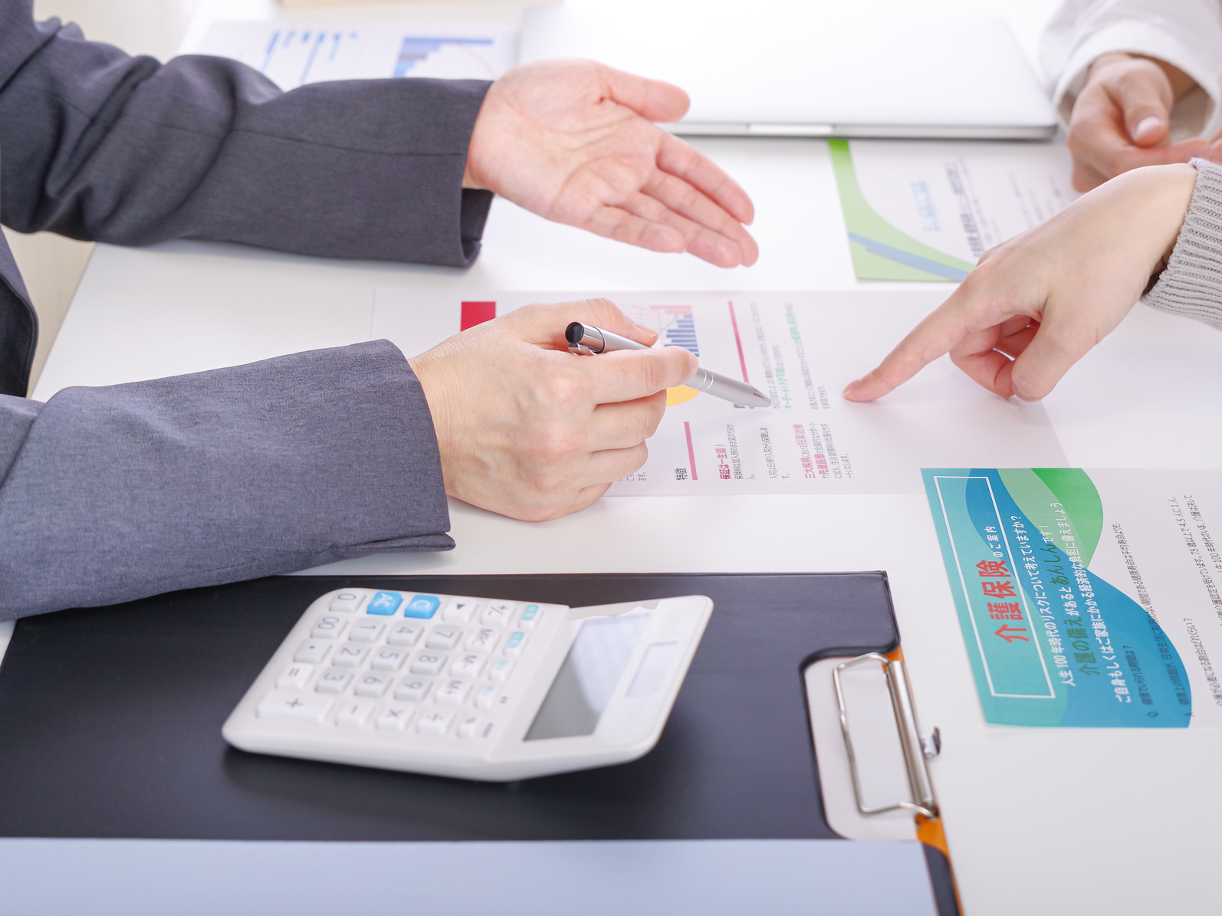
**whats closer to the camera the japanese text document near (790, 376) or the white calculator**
the white calculator

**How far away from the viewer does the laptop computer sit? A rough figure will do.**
91 cm

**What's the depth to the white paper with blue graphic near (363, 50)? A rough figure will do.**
95 cm

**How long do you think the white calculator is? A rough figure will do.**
15 cm

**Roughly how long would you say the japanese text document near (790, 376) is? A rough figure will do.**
31 cm

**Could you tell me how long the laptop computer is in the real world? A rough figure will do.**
31 cm

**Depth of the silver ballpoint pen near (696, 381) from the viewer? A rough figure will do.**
64 cm

